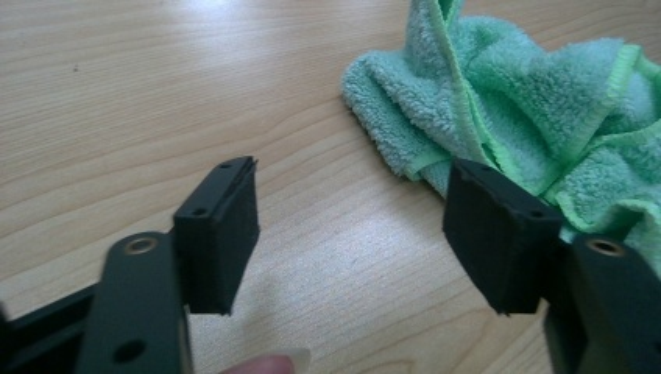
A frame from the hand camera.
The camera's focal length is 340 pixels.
### Which is closer to the camera if you compare the point at (58, 59) and the towel @ (532, 102)?
towel @ (532, 102)

### Can you tell how far the point at (599, 25) is from the camera in millimeters? Leave out the unit.
267

### What's the distance from my viewpoint to the point at (98, 310) in millimeters? Leave out the unit.
54

### Which of the point at (45, 28) and the point at (225, 345) is at the greater distance from the camera?
point at (45, 28)

### How far is the towel @ (532, 102) away from the point at (599, 25) in millimeters? Leave out the unit.
201

